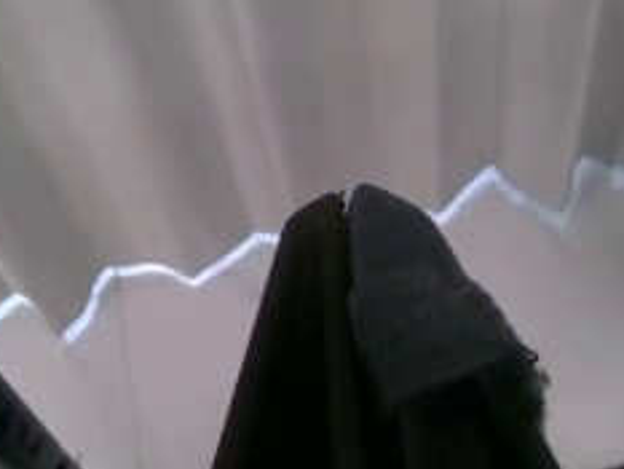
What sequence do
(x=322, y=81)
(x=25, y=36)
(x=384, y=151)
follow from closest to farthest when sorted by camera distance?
(x=25, y=36) → (x=322, y=81) → (x=384, y=151)

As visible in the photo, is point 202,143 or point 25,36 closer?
point 25,36

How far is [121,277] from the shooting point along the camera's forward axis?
57.35 inches

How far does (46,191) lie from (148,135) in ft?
0.637

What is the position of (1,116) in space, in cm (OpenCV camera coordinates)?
(-40.8, -15.5, 112.8)

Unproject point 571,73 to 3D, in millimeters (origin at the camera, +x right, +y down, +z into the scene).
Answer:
(359, -222, 1217)

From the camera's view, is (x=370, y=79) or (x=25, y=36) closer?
(x=25, y=36)

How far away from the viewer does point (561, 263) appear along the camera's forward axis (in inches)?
54.78

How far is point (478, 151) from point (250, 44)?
47.7 centimetres

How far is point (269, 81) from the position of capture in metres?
1.138

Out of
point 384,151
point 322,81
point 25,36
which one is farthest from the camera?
point 384,151

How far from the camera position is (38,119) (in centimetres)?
115.8

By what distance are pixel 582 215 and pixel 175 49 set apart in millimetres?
731

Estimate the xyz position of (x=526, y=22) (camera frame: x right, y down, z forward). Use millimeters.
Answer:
(290, -286, 1187)

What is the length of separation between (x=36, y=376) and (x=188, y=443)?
0.285m

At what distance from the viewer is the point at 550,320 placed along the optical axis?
1.338 metres

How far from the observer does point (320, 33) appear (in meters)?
1.131

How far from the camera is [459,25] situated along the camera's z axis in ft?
3.809

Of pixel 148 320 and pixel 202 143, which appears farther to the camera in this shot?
pixel 148 320

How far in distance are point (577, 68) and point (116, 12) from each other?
2.049ft

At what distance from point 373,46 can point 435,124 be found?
174 millimetres

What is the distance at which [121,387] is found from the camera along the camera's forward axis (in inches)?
53.13

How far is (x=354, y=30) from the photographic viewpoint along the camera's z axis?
3.769ft
